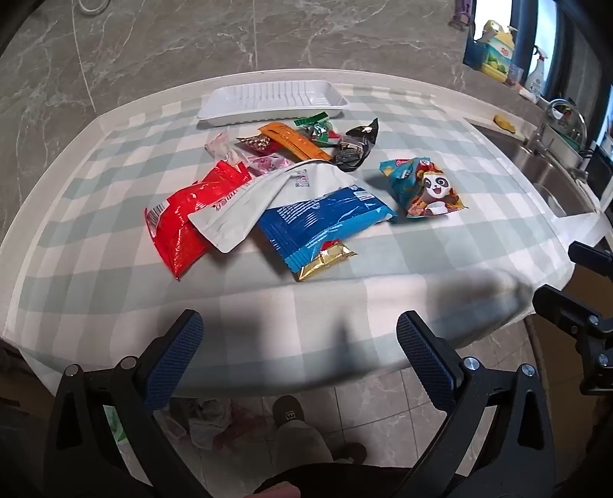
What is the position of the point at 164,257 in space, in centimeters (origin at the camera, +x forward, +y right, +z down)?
(17.3, -11.1, 0.9)

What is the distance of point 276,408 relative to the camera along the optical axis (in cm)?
75.1

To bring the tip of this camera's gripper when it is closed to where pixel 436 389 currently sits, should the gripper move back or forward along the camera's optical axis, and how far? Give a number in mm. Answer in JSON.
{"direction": "back", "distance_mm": 69}

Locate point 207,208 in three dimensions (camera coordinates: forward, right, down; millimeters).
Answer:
(171, -71, -29)

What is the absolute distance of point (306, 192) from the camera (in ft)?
0.634

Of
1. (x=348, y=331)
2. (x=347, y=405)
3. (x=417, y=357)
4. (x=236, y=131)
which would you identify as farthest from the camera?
(x=347, y=405)

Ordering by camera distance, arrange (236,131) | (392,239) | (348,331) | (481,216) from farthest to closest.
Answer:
1. (236,131)
2. (481,216)
3. (392,239)
4. (348,331)

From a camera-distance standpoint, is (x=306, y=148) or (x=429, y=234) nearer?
(x=429, y=234)

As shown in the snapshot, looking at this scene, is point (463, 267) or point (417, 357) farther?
point (463, 267)

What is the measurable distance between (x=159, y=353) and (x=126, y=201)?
26.8 centimetres

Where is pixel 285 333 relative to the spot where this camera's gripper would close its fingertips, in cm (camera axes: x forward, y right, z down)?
(2.5, -0.9, 2.6)

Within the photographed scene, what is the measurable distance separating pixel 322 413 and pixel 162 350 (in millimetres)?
915

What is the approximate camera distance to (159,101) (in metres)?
0.425

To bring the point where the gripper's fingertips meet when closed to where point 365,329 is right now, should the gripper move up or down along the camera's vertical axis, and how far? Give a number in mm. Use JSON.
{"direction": "down", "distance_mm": 24}

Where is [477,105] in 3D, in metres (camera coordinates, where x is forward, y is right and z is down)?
(0.523, 0.604, -0.479)

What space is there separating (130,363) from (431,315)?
0.635 feet

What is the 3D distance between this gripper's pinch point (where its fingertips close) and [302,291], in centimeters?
3.7

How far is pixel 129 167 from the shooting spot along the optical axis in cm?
29.5

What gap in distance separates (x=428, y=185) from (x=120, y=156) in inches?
19.15

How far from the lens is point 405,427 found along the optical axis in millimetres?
673

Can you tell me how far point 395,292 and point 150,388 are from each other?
166 mm

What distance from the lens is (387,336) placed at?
15.2 centimetres

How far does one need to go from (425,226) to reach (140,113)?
653 mm

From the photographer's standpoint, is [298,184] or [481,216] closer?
[298,184]

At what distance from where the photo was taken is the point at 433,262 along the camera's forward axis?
0.646 ft

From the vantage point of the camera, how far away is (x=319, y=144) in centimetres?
30.7

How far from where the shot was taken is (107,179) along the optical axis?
0.279 metres
